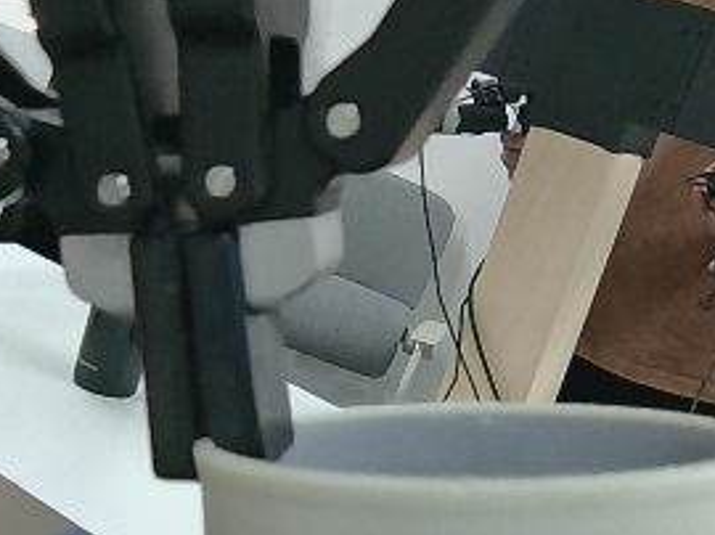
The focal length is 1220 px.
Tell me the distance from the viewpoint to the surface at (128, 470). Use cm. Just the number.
111.8
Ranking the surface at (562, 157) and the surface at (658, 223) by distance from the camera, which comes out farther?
surface at (658, 223)
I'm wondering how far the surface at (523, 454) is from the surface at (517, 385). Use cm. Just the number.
107.7
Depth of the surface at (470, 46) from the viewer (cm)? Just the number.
15.8
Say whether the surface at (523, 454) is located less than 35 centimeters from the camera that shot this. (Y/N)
Y
